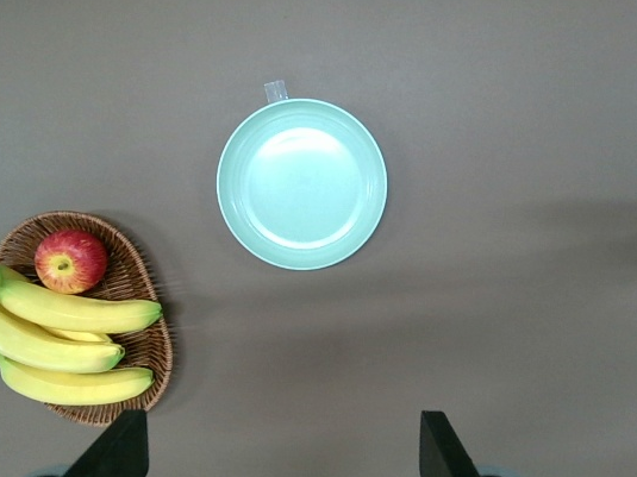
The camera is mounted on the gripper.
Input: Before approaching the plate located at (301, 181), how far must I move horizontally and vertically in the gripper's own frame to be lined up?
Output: Aligning the claw with the plate located at (301, 181) in gripper coordinates takes 0.2 in left and 4.2 in up.
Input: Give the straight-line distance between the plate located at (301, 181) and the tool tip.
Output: The separation between the fingertips and the plate located at (301, 181) measures 16.3 in.
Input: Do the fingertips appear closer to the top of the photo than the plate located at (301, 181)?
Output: No.
